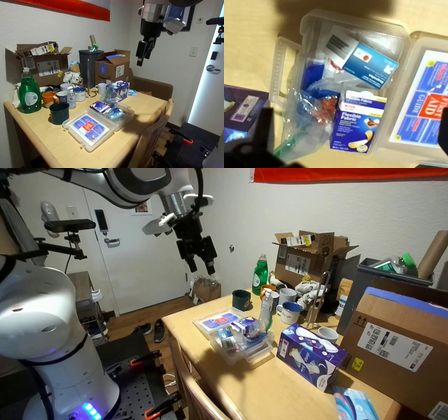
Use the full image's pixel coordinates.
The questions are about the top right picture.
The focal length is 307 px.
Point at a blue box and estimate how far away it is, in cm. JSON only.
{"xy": [356, 127], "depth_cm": 54.8}
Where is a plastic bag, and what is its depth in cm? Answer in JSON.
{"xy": [306, 124], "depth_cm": 55.3}
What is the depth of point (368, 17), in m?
0.512
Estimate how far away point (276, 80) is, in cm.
55.8
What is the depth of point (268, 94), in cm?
62.2
